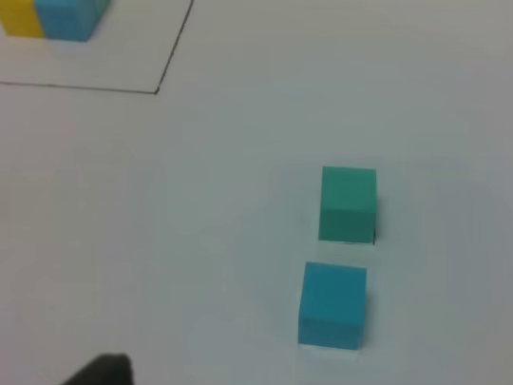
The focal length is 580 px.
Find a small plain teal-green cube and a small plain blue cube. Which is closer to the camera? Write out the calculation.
Small plain teal-green cube: at (347, 202), depth ~ 41.0 cm
Small plain blue cube: at (332, 305), depth ~ 35.8 cm
Depths: 35.8 < 41.0
Closer to the camera: small plain blue cube
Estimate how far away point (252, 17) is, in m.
0.610
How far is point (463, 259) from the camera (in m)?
0.428
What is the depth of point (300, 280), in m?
0.411
